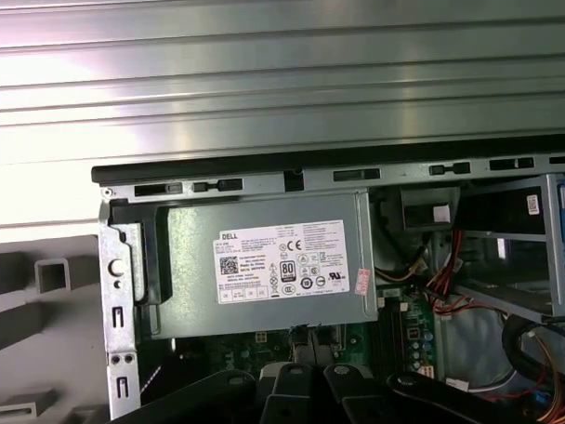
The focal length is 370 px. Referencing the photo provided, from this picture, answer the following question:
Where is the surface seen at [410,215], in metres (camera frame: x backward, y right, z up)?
(-0.221, 0.077, -0.002)

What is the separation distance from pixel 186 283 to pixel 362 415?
0.146m

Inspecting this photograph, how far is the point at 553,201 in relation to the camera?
0.699 ft

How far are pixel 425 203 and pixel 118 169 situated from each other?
7.02 inches

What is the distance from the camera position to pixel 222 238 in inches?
8.42

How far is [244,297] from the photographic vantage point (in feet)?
0.702

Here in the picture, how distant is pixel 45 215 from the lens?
1.207ft

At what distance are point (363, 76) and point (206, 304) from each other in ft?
0.936

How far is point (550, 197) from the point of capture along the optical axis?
0.214 metres

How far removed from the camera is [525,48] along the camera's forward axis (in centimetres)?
38.5

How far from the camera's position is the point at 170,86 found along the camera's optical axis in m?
0.374

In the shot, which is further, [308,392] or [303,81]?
[303,81]

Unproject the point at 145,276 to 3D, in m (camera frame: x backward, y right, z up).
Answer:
(-0.201, -0.075, -0.036)

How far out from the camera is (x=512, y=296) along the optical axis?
26.9 cm

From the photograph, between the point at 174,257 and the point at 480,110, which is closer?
the point at 174,257

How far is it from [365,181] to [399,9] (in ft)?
0.888

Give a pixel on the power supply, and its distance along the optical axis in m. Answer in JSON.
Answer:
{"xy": [266, 265], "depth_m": 0.215}
